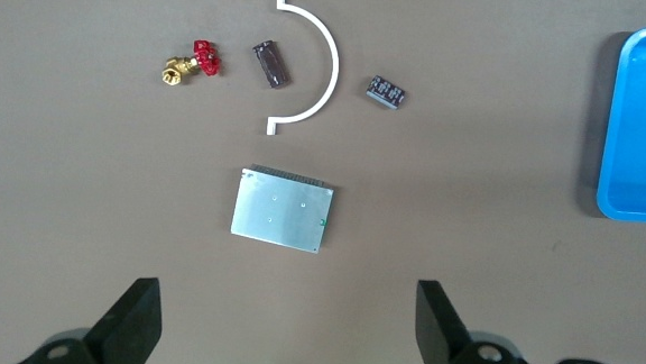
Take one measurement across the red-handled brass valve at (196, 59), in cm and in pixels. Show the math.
Real span ≈ 7.1 cm
Edge pixels: (166, 67), (216, 55)
Span in the image = √((216 − 166)² + (67 − 55)²) = 51 px
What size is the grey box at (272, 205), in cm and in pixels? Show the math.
Real span ≈ 12.9 cm
Edge pixels: (238, 197), (326, 219)
Span in the image = √((326 − 238)² + (219 − 197)²) = 91 px
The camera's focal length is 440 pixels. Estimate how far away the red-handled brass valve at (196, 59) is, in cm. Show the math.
Depth = focal length × real span / span in the image = 440 × 7.1 / 51 = 61.3 cm
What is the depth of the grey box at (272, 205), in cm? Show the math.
Depth = focal length × real span / span in the image = 440 × 12.9 / 91 = 62.4 cm
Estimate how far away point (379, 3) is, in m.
0.600
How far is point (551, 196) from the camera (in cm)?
63.5
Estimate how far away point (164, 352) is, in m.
0.708
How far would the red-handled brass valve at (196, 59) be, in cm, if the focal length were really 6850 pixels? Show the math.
Depth = focal length × real span / span in the image = 6850 × 7.1 / 51 = 953.6 cm
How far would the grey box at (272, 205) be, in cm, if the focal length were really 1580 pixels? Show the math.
Depth = focal length × real span / span in the image = 1580 × 12.9 / 91 = 224.0 cm
